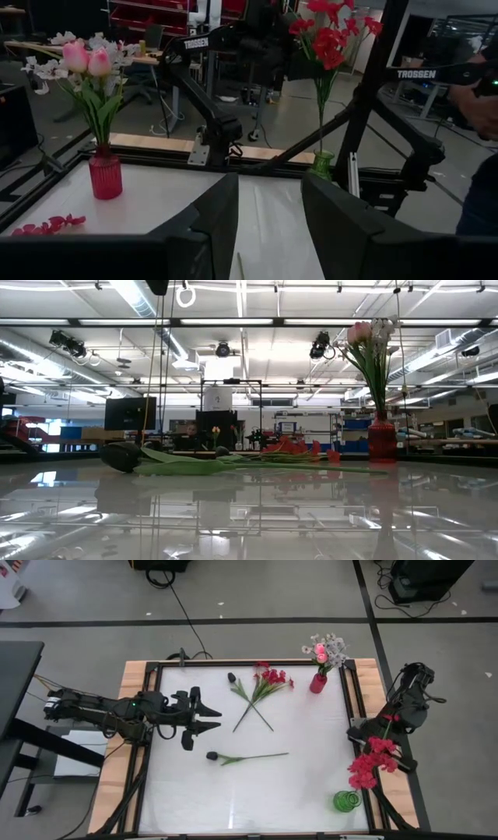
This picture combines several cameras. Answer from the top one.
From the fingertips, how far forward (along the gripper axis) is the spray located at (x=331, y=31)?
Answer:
374 mm.
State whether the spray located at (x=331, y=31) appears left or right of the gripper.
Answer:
Right.
